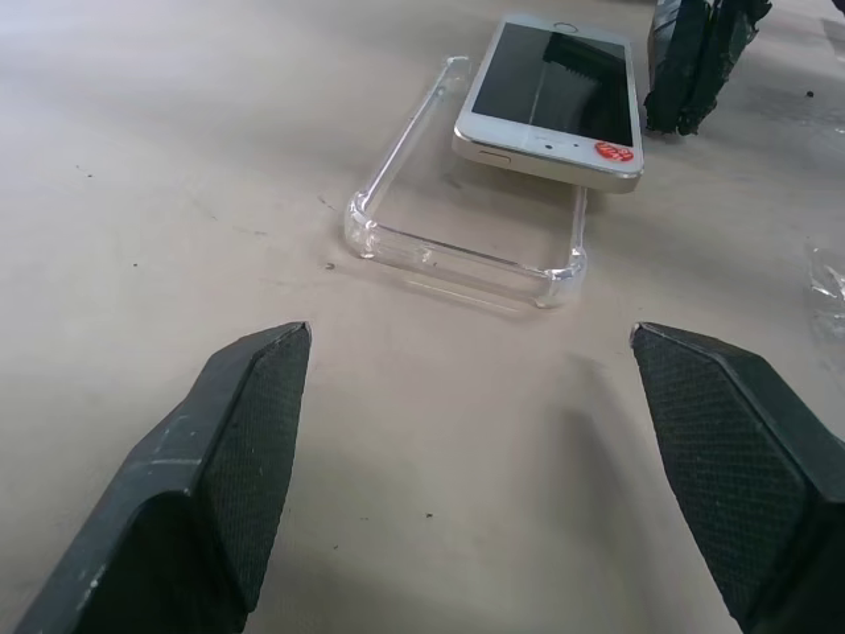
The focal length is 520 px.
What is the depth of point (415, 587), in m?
0.084
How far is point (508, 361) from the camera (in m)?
0.117
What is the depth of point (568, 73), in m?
0.184
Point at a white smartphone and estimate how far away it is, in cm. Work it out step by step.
Position in the image: (549, 108)
Edge pixels: (474, 81), (638, 118)
Apparent span = sqrt((638 - 474)^2 + (118 - 81)^2) = 168 px
Real span: about 5.4 cm
Depth = focal length * real span / apparent span = 520 * 5.4 / 168 = 16.7 cm
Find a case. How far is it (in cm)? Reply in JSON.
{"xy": [489, 230], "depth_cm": 14.5}
